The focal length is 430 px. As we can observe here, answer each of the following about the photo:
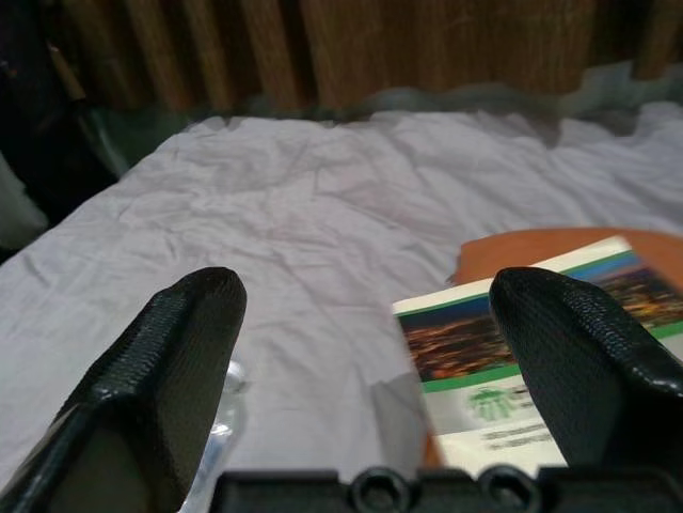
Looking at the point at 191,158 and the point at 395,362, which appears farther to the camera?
the point at 191,158

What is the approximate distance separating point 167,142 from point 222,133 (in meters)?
0.139

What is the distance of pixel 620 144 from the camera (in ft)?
2.385

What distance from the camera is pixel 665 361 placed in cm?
6.1

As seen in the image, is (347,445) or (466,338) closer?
(466,338)

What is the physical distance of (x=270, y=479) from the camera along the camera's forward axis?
0.164ft

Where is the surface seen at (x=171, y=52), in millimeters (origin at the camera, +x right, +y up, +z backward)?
(-364, 431, -914)

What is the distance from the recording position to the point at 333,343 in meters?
0.470

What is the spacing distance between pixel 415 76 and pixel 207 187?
1.545ft

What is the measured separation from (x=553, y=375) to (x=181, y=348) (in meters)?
0.065

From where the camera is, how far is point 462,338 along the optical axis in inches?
12.31

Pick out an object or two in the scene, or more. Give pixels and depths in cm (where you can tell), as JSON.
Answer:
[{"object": "book", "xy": [513, 384], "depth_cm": 26.7}, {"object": "bottle", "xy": [219, 426]}]

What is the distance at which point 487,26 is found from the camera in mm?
768

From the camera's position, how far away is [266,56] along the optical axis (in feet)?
2.794

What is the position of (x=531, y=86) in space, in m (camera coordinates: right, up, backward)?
(0.319, 0.284, -0.721)

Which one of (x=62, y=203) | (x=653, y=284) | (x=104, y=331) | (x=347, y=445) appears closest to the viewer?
(x=653, y=284)

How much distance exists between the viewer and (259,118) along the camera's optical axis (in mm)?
976

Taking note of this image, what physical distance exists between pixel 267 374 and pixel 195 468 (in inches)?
15.26
